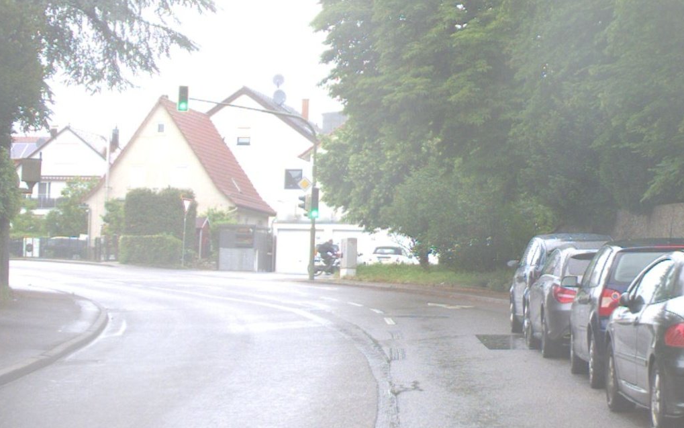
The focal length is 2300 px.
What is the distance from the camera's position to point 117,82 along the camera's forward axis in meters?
54.1

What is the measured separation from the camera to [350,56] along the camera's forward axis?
218 ft

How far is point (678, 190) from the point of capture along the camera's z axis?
42785 mm

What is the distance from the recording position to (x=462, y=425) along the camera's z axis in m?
18.5

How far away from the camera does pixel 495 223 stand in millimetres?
74818

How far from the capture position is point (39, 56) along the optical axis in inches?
1390

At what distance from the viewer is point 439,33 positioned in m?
62.6

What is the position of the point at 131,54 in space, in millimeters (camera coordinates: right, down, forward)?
(-4923, -3734, 54321)

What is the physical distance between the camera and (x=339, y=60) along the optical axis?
2622 inches

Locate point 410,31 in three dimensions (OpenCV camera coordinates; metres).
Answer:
(1.87, -4.91, 62.49)

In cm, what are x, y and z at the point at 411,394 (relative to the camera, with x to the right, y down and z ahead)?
(65, 167, 2145)

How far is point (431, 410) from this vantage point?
19.7 metres
